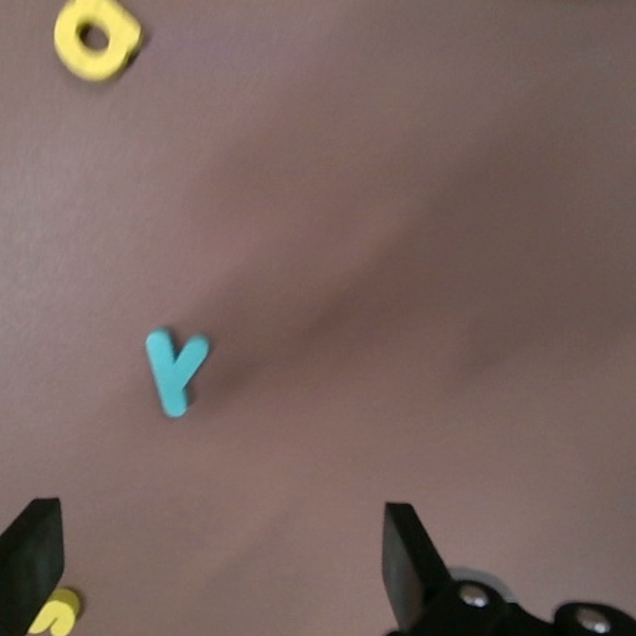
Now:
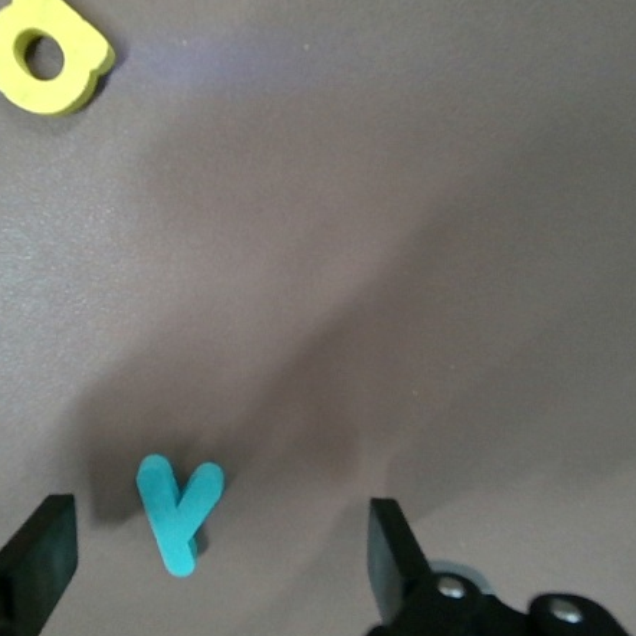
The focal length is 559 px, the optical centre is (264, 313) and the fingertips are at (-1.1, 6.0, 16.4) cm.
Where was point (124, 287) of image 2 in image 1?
[142, 202]
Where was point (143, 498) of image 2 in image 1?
[149, 358]
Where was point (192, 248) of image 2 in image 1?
[192, 175]
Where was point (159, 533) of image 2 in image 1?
[159, 383]
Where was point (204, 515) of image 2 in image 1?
[194, 371]
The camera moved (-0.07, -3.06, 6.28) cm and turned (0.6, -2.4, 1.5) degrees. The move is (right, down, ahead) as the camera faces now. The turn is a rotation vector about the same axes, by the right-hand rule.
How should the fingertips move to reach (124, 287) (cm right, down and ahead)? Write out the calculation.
In image 1: (142, 202)
Lens distortion: small
With the camera's turn undone = (142, 202) rotated by (-0.6, 2.4, -1.5) degrees = (164, 212)
Disparity in y = 212 - 287 = -75 px
Pixels from centre = 212 - 313 = -101 px
Depth = (focal length × move down - pixels from centre × move ahead) / disparity = (559 × (-3.06) - (-101) × 6.28) / (-75) = (-1710.54 - (-634.28)) / (-75) = -1076.26 / (-75) = 14.4 cm
Right of the camera = (x - centre x) × depth / focal length = (124 - 264) × 14.4 / 559 = -3.6 cm
Down from the camera = (y - centre y) × depth / focal length = (287 - 313) × 14.4 / 559 = -0.7 cm
Offset = (right, down, depth) - fingertips = (-3.6, -0.7, 14.4) - (-1.1, 6.0, 16.4) = (-2.5, -6.7, -2.0) cm
Would the fingertips close on that exact spot? no
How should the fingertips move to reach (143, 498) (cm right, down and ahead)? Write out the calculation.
In image 1: (149, 358)
Lens distortion: small
With the camera's turn undone = (149, 358) rotated by (-0.6, 2.4, -1.5) degrees = (174, 366)
Disparity in y = 366 - 498 = -132 px
Pixels from centre = 366 - 313 = 53 px
Depth = (focal length × move down - pixels from centre × move ahead) / disparity = (559 × (-3.06) - 53 × 6.28) / (-132) = (-1710.54 - 332.84) / (-132) = -2043.38 / (-132) = 15.5 cm
Right of the camera = (x - centre x) × depth / focal length = (143 - 264) × 15.5 / 559 = -3.4 cm
Down from the camera = (y - centre y) × depth / focal length = (498 - 313) × 15.5 / 559 = 5.1 cm
Offset = (right, down, depth) - fingertips = (-3.4, 5.1, 15.5) - (-1.1, 6.0, 16.4) = (-2.3, -0.9, -0.9) cm
Would the fingertips close on that exact spot? maybe
